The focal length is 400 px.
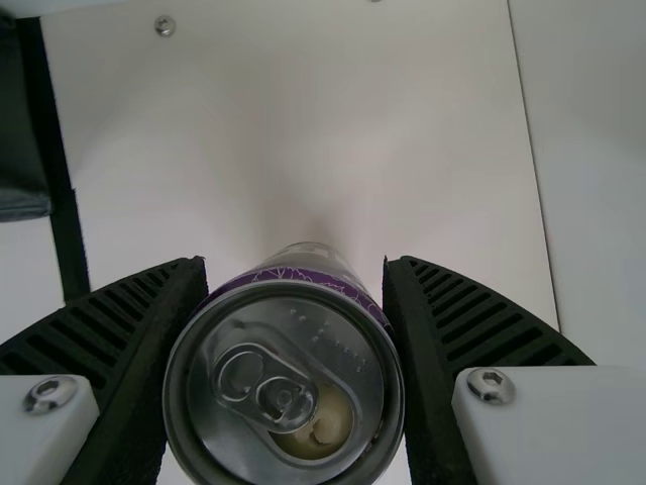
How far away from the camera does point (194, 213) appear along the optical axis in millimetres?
253

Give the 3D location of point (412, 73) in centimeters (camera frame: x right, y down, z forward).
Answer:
(5.6, -10.8, 25.2)

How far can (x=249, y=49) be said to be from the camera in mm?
252

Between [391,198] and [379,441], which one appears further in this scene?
[391,198]

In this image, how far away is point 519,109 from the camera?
0.251m

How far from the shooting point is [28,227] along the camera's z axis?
25.3 centimetres

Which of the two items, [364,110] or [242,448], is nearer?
[242,448]

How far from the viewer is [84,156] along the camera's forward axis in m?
0.253

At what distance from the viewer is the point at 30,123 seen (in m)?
0.242

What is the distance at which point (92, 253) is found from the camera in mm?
254

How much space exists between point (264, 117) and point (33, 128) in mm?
143

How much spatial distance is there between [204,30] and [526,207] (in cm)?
23.5

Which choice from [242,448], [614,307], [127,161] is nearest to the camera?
[242,448]

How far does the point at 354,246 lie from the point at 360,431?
0.174 meters

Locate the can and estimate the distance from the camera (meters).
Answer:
(288,379), 0.083 meters

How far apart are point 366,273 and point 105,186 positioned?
17.7cm

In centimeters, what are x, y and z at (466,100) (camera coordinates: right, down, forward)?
(9.1, -9.0, 25.2)

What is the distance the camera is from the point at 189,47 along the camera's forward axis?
252 mm
